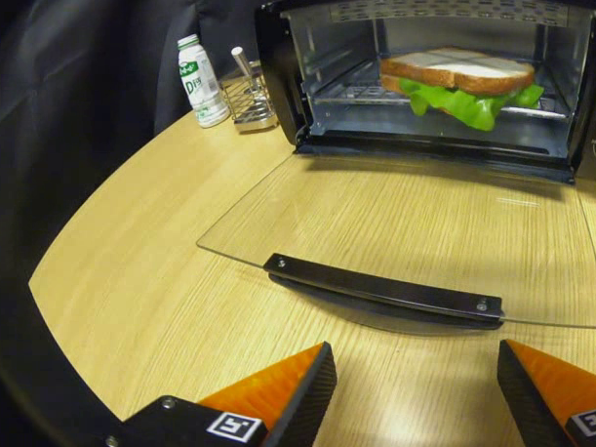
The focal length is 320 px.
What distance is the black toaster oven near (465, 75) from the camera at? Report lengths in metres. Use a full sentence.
The distance from the camera to the black toaster oven near (465, 75) is 0.186 m.
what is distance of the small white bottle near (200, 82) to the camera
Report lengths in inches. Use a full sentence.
In this image, the depth of the small white bottle near (200, 82) is roughly 17.2 in.
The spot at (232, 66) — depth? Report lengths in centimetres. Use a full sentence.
Along the camera's viewing axis, the spot at (232, 66) is 87.9 cm out.
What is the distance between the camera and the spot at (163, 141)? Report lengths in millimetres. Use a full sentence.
In this image, the depth of the spot at (163, 141) is roughly 541 mm.
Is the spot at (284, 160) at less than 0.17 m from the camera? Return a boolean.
False
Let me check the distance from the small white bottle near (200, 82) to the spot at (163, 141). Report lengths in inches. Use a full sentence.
In the real scene, the small white bottle near (200, 82) and the spot at (163, 141) are separated by 6.2 in, point to point.
